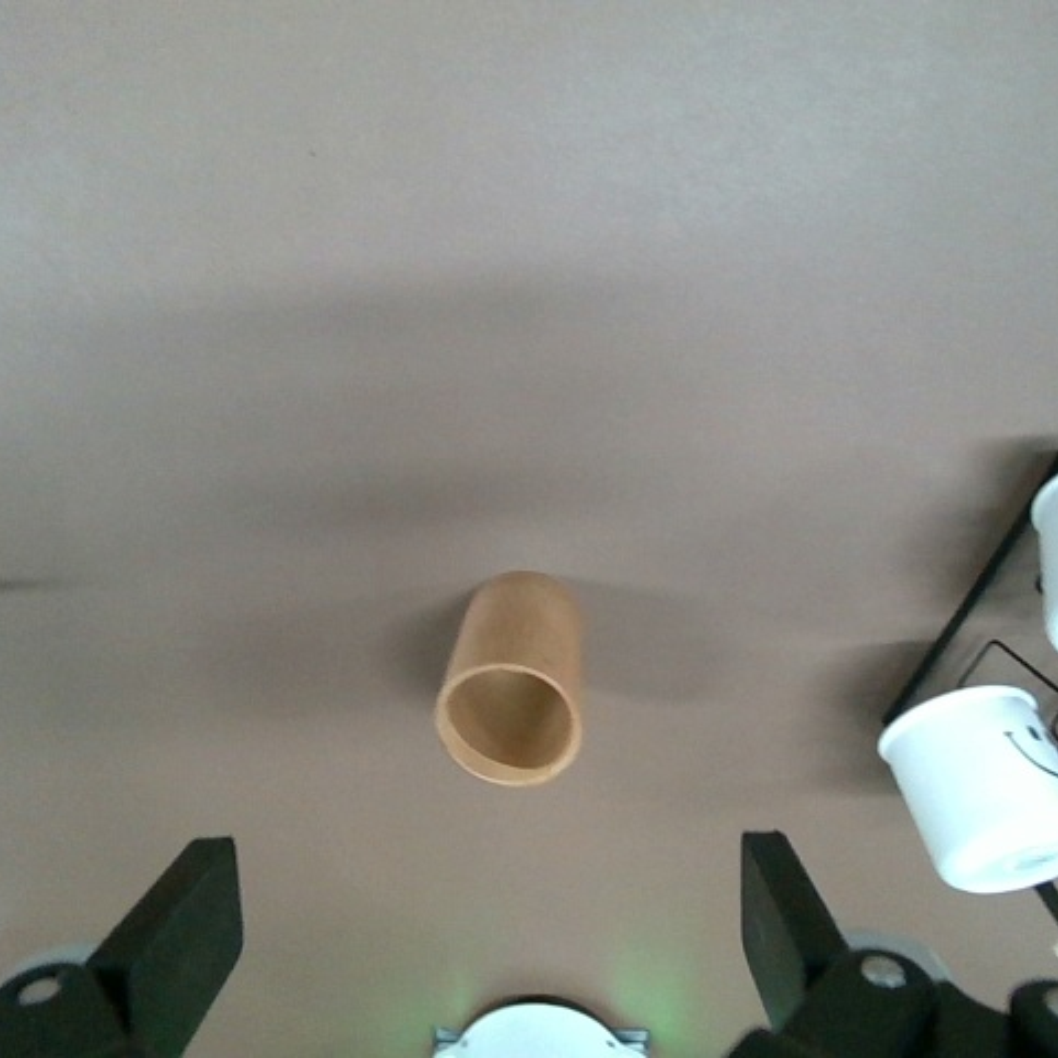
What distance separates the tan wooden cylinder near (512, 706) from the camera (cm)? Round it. about 55 cm
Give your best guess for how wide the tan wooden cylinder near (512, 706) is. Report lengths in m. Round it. about 0.08 m
